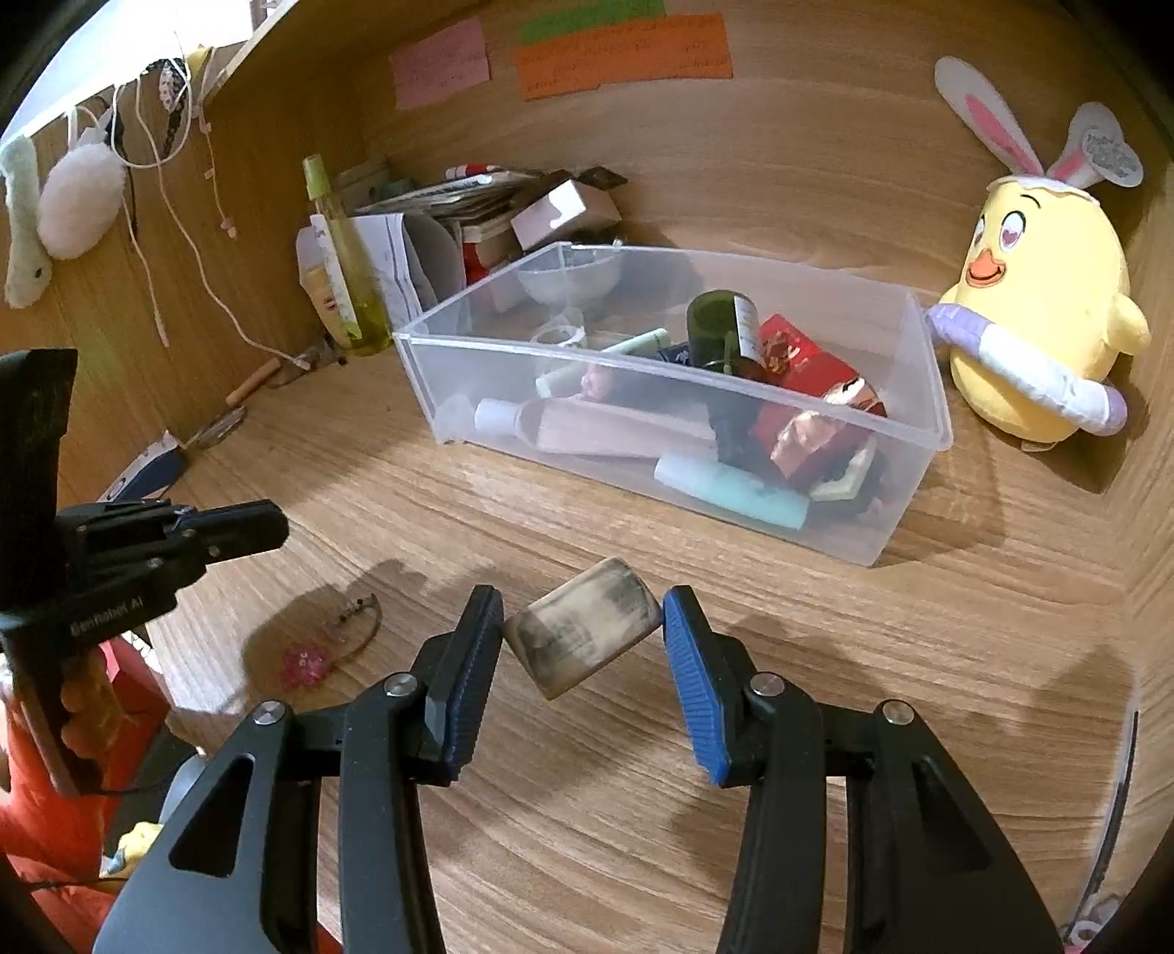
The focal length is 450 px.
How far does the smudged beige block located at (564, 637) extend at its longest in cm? ~3.9 cm
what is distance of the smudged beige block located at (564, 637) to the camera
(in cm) ~11.4 cm
